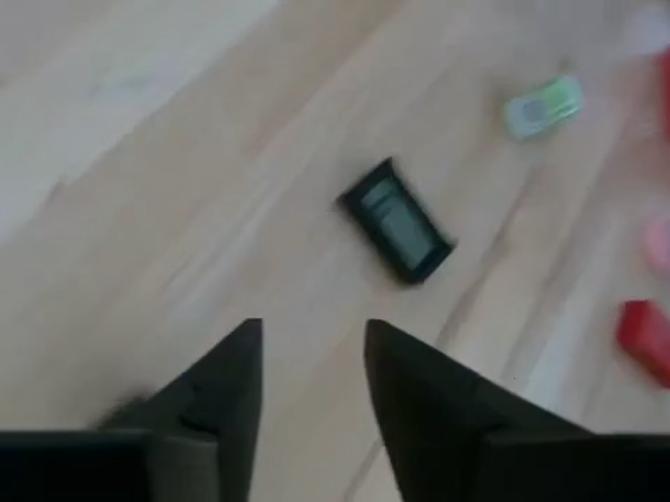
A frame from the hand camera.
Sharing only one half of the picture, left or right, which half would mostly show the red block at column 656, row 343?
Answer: Right.
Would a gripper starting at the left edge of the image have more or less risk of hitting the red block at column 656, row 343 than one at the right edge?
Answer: Less.
